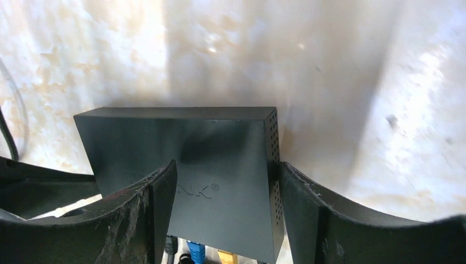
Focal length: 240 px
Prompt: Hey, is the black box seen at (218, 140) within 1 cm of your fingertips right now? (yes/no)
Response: no

